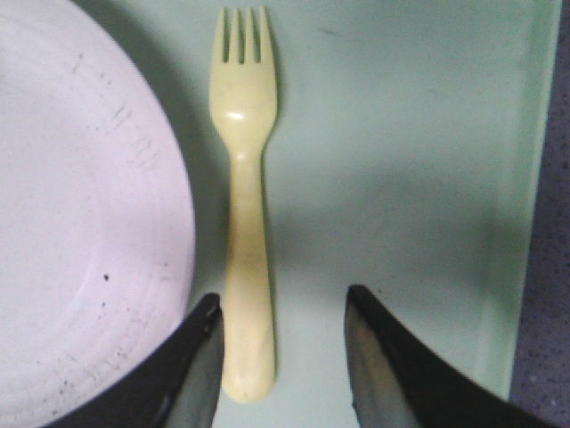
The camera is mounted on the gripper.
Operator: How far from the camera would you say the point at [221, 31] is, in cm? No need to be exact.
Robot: The point at [221, 31] sits about 17 centimeters away.
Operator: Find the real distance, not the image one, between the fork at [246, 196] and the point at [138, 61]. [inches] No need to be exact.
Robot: My estimate is 3 inches.
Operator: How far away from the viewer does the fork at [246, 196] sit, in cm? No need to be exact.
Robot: Its depth is about 18 centimeters.
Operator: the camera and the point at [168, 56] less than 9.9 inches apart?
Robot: yes
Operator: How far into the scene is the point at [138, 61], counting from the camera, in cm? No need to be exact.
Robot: Its depth is about 17 centimeters.
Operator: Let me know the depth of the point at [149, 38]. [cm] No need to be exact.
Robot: Estimated at 17 centimeters.
